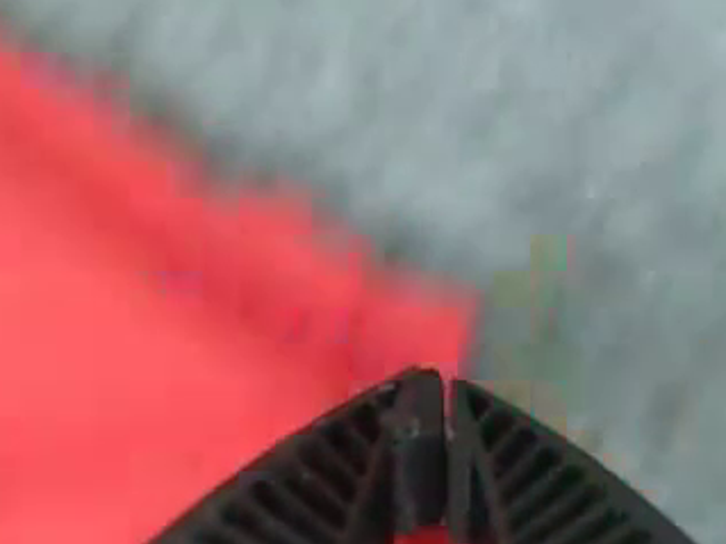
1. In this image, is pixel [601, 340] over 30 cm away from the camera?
nope
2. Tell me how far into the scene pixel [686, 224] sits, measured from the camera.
17.3 cm
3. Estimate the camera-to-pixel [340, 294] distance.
16.3 cm
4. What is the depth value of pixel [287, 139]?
16.6 cm
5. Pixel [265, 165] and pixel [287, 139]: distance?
0.5 cm
